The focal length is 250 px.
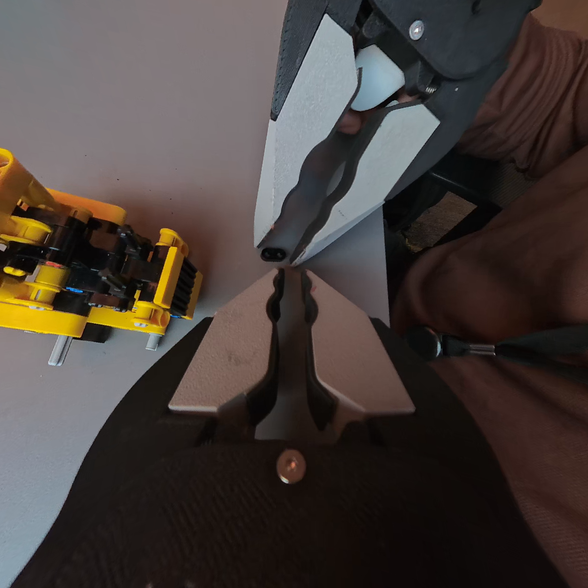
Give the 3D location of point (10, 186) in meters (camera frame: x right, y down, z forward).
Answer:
(-0.082, -0.031, 0.072)

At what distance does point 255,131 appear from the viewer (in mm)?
178

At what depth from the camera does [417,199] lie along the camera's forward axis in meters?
0.81

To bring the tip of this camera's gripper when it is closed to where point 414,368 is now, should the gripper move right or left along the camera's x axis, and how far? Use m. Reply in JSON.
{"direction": "right", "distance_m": 0.037}

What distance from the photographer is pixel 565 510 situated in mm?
126

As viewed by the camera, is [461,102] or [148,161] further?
[148,161]

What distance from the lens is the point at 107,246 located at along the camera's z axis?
0.309 feet

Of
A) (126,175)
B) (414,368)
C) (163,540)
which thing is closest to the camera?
(163,540)

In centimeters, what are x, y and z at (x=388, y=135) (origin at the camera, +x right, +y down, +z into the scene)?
(4.4, -7.4, 11.6)

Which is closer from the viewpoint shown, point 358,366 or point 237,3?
point 358,366

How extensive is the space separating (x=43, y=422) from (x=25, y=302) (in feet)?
0.20

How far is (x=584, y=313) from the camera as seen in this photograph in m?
0.15

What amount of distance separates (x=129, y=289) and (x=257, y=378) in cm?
6.0

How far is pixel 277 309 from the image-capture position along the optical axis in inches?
4.41

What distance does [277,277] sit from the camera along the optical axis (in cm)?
12.1

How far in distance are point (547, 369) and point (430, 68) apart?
0.589 ft

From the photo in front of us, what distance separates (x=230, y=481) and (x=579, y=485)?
0.601ft

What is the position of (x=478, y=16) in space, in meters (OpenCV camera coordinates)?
(0.071, -0.107, 0.095)

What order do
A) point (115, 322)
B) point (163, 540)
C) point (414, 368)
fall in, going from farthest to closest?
point (115, 322) > point (414, 368) > point (163, 540)

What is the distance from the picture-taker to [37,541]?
0.317 feet

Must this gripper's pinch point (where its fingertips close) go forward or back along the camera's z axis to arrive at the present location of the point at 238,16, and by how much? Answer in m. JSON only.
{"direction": "forward", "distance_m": 0.047}

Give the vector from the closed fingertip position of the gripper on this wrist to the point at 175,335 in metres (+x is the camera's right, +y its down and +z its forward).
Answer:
(-0.062, 0.037, -0.023)

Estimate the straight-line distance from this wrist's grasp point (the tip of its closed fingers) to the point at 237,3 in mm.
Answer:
234

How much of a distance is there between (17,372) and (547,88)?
42.6 centimetres

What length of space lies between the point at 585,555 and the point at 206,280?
0.760ft

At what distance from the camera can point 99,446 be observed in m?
0.06

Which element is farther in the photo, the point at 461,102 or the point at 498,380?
the point at 498,380
